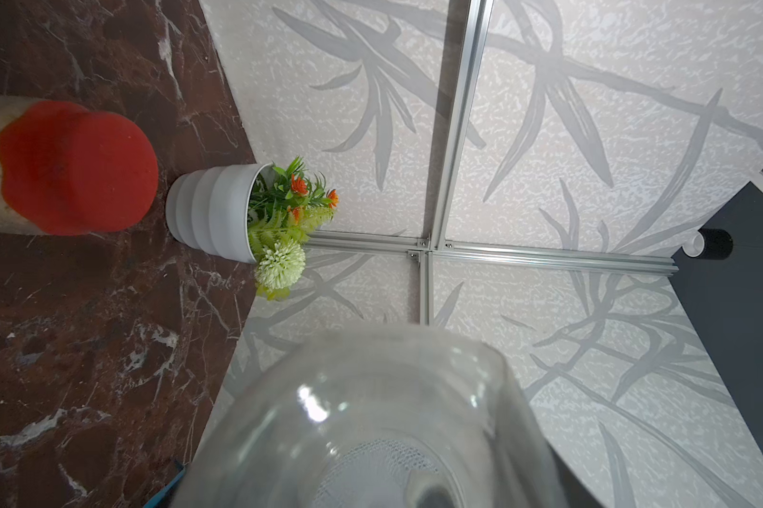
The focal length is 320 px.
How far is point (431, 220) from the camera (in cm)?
75.5
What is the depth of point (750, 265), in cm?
59.4
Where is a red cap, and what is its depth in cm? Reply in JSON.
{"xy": [79, 160], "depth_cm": 16.5}
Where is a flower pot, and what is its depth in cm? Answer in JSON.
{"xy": [209, 195], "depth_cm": 38.5}
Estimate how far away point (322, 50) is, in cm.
50.7
